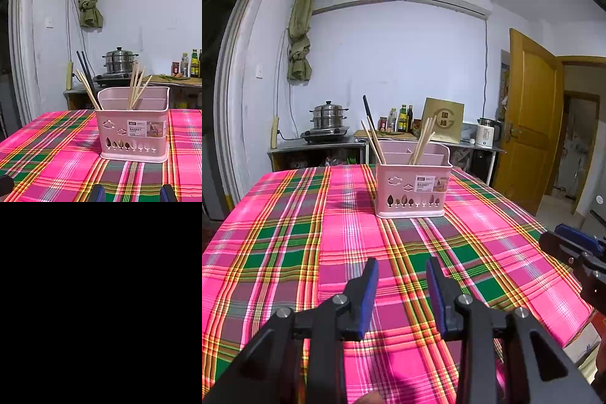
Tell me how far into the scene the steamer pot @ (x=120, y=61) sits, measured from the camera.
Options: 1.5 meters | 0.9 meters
1.5 meters
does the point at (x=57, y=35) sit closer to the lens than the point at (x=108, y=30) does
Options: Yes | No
Yes
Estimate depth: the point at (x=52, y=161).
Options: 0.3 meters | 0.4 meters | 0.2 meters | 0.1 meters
0.4 meters
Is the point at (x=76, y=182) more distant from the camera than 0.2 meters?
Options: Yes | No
Yes
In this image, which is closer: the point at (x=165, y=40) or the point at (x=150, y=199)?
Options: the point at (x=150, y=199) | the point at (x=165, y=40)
the point at (x=150, y=199)
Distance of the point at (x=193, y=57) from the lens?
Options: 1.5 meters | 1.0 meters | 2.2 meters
1.5 meters
